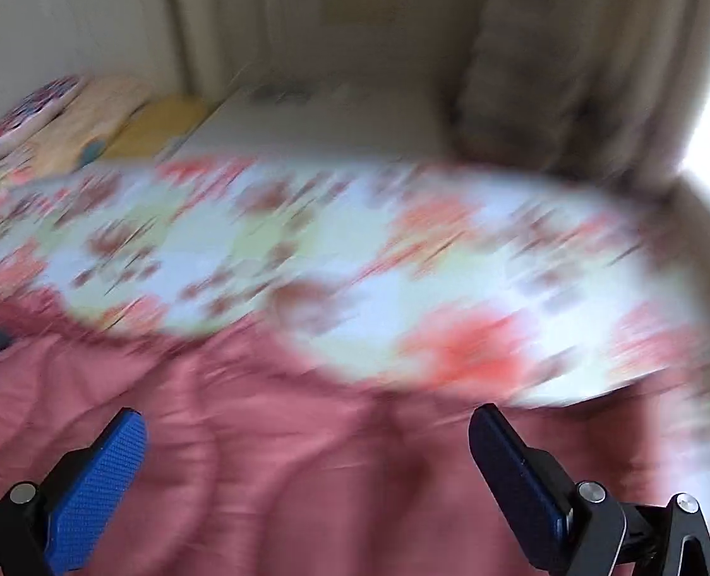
Query: How much more distant than the point at (395, 559) is the point at (614, 154)?
Options: 448 mm | 679 mm | 296 mm | 196 mm
Result: 196 mm
Query: How much more distant than the point at (450, 322) is the point at (536, 9)?
Options: 153 mm | 246 mm
Result: 246 mm
Query: How much more distant than the point at (447, 200) is the point at (403, 105)?
Options: 492 mm | 321 mm
Result: 492 mm
